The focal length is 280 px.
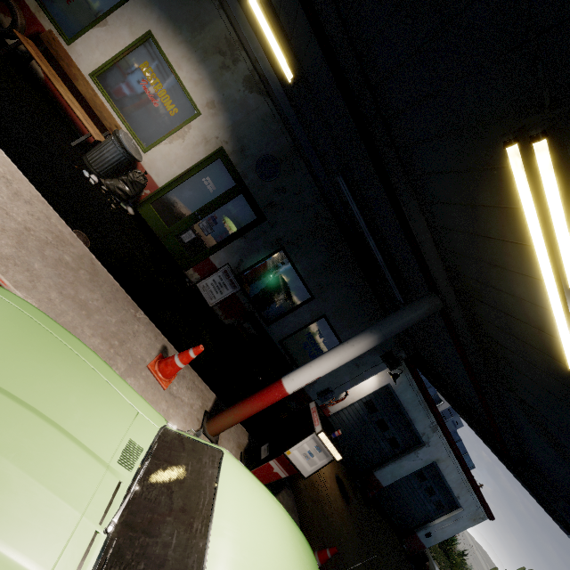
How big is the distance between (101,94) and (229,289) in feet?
16.3

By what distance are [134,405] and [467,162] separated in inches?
132

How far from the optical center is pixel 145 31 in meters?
5.79

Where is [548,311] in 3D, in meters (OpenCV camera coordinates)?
(2.25, 0.22, 2.44)

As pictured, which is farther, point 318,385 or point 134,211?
point 318,385

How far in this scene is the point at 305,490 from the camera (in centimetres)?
682

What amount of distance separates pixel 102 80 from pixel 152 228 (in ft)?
10.3

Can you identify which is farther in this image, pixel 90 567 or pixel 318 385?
pixel 318 385

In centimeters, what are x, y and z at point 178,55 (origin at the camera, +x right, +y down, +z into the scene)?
(-222, -479, 596)

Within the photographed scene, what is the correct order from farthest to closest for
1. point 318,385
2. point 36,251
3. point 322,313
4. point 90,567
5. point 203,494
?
point 318,385 → point 322,313 → point 36,251 → point 203,494 → point 90,567

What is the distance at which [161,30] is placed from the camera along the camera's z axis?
580 cm

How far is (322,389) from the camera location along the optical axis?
29.3 feet

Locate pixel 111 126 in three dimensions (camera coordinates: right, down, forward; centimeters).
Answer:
(-371, -338, 610)

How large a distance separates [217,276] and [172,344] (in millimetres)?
2446

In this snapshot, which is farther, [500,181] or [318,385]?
[318,385]

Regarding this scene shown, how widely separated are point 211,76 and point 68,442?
7.00 meters

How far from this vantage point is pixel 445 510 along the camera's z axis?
12922 mm

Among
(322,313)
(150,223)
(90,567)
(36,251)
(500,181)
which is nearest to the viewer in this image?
(90,567)

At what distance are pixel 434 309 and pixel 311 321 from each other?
446cm

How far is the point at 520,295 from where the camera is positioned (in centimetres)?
266

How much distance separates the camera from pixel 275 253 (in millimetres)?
7449

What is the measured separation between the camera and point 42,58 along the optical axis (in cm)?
553

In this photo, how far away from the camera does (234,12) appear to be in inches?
223
